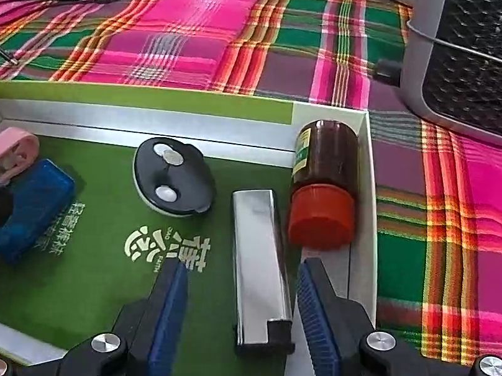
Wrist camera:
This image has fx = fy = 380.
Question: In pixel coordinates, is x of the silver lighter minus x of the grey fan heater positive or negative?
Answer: Negative

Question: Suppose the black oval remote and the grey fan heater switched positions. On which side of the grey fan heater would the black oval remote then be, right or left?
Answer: Right

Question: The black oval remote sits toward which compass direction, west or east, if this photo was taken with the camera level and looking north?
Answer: West

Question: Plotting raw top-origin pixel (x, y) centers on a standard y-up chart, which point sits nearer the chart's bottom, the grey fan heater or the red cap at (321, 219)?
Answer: The grey fan heater

